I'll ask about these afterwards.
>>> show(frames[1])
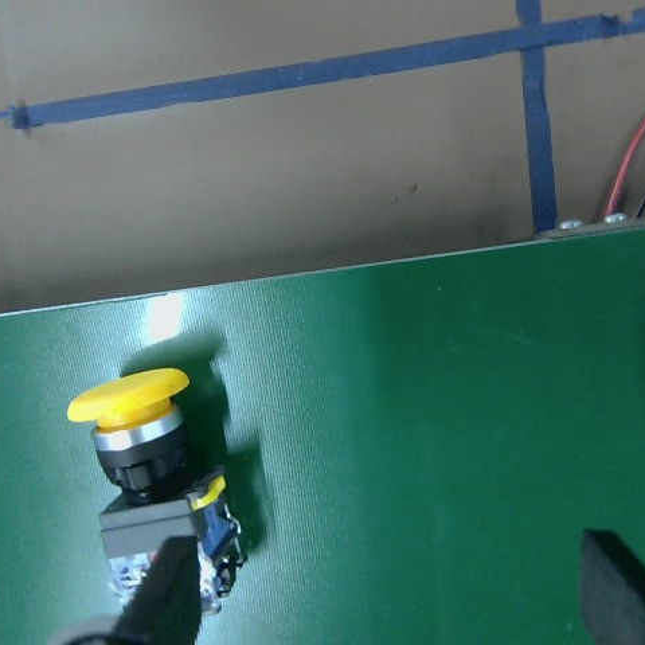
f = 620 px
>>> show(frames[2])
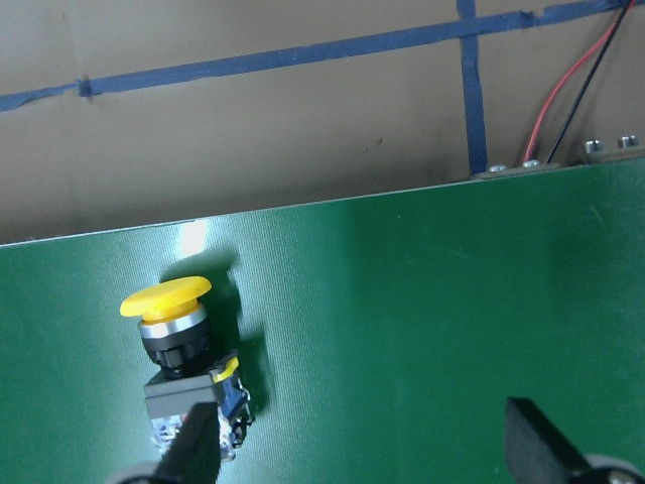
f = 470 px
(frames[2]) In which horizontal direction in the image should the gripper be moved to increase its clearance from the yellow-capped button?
right
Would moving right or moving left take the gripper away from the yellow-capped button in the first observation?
right
